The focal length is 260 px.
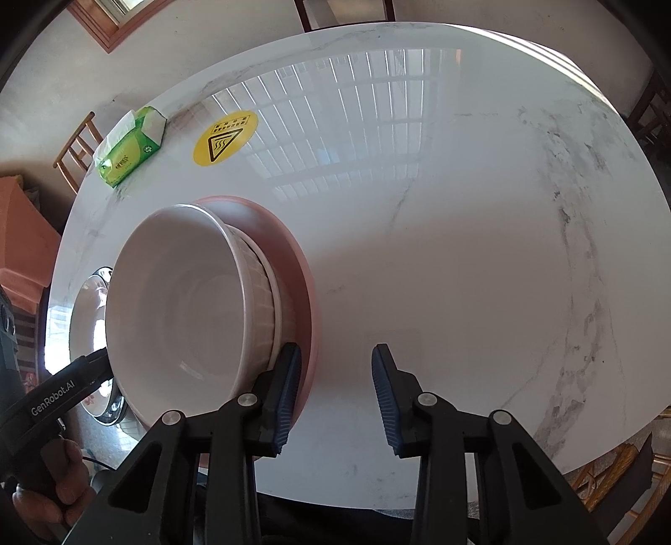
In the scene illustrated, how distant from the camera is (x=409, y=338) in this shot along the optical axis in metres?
0.170

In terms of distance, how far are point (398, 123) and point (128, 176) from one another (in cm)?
44.4

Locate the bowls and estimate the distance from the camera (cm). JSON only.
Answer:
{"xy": [201, 310], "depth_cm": 14.4}

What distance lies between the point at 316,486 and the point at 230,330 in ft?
0.458

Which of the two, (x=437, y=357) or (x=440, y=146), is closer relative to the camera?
(x=437, y=357)

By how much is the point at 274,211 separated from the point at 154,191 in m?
0.215

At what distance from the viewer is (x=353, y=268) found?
191mm

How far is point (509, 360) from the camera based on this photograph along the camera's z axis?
0.490 ft

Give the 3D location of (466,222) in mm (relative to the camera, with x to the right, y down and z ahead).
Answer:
(104, -49, 180)

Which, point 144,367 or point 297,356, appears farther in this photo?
point 144,367

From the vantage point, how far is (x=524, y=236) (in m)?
0.166

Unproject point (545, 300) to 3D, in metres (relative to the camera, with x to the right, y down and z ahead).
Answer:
(0.164, 0.012, 0.151)

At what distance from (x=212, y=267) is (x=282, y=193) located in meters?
0.114

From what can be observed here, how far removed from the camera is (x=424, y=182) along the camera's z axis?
196 millimetres

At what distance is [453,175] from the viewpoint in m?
0.192

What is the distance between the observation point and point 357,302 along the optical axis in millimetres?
184

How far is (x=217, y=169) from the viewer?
254mm

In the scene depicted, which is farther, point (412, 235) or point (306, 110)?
point (306, 110)
